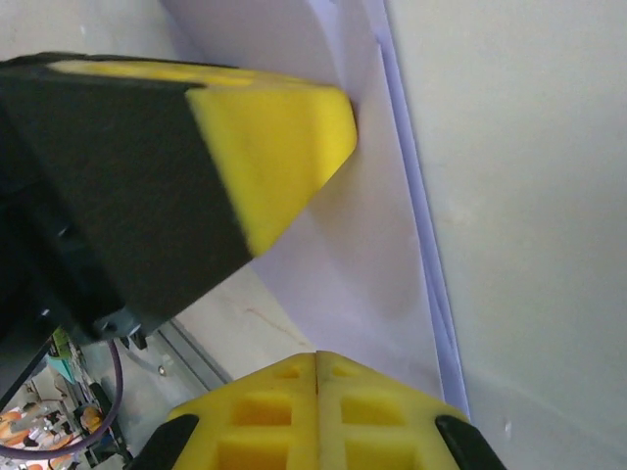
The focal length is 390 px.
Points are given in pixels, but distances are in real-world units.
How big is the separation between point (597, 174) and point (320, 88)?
0.057m

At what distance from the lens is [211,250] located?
0.260 ft

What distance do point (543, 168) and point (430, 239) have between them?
0.030 metres

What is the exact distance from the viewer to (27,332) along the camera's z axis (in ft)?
0.297

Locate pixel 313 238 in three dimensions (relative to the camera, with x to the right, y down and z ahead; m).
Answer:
(0.001, 0.001, 0.124)

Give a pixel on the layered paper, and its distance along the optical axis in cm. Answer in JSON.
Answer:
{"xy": [362, 245], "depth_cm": 10.9}

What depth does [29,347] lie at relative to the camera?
0.090 metres

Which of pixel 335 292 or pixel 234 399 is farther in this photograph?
pixel 335 292

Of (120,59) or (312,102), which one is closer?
(312,102)

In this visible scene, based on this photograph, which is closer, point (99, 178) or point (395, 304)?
point (99, 178)

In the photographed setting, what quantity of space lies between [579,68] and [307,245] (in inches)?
3.37

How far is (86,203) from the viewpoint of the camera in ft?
0.233

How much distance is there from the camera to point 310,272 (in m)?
0.132

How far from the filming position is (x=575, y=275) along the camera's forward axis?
7.2 centimetres

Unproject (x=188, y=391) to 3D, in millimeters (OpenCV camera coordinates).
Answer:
(-94, 119, 292)

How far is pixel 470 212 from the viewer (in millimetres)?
83

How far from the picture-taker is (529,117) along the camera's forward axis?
0.226 feet

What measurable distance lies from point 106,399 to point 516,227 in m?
0.769
